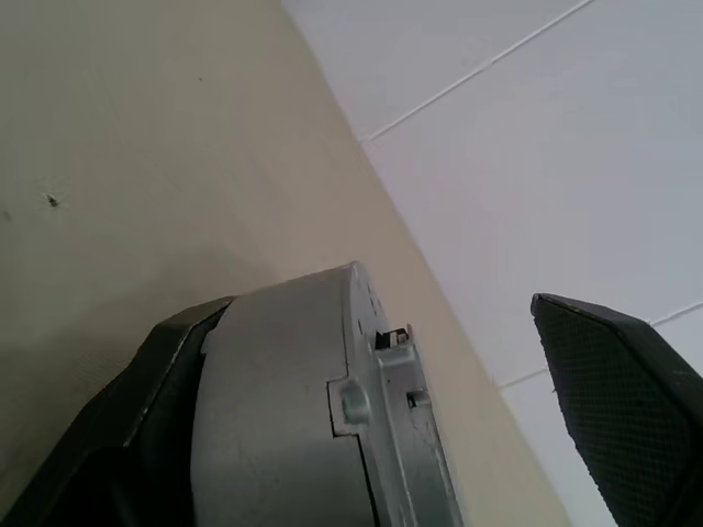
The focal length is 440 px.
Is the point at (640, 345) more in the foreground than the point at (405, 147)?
Yes
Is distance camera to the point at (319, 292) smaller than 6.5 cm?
No
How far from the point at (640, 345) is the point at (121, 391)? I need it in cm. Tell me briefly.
approx 8.1 cm
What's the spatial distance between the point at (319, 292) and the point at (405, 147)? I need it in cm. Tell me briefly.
roughly 42.6 cm
